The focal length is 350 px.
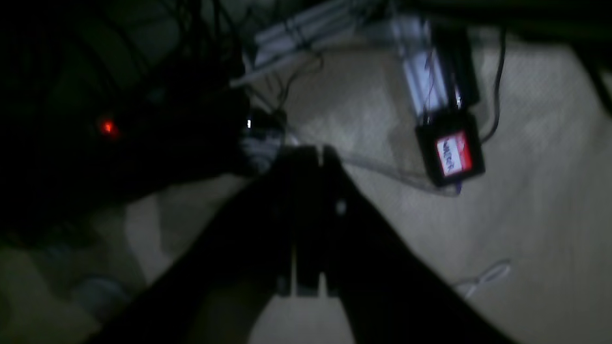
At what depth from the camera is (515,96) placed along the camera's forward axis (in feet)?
2.234

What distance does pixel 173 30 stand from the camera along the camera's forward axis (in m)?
0.546

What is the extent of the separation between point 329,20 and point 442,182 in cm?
34.4

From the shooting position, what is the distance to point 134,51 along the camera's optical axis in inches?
21.95

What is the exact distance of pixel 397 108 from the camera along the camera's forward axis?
0.668m

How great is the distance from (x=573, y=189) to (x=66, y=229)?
3.466ft

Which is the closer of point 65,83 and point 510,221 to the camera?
point 65,83

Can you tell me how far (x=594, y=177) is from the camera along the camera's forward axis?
0.757 meters

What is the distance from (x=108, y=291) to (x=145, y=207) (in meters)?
0.236

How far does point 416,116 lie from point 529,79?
239mm

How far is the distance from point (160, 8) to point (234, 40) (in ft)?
0.378

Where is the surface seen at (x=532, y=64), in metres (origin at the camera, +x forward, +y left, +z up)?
(0.656, -0.415, 0.196)

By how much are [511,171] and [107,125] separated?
78.3cm

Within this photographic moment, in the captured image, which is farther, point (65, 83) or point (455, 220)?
point (455, 220)

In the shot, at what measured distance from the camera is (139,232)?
2.264ft

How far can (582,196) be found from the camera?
775 millimetres

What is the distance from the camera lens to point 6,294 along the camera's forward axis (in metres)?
0.739

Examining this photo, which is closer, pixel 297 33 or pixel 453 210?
pixel 297 33

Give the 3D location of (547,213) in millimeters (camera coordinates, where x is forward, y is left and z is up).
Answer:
(794, -545, -94)

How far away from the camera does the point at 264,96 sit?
65.7cm

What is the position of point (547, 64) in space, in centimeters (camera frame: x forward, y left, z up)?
(65.7, -44.5, 19.7)
